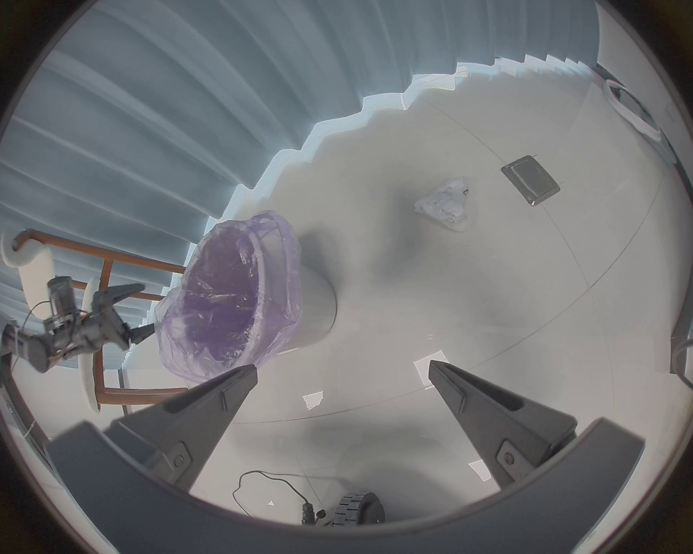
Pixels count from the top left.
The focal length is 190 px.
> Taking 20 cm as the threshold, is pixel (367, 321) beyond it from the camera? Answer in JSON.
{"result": true}
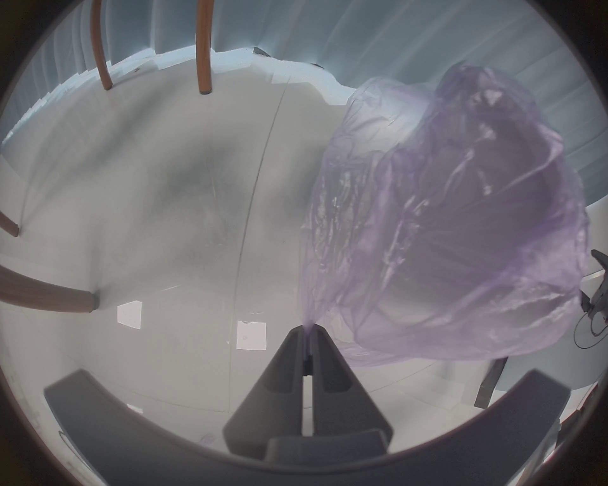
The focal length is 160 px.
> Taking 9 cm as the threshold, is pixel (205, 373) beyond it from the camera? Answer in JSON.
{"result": true}
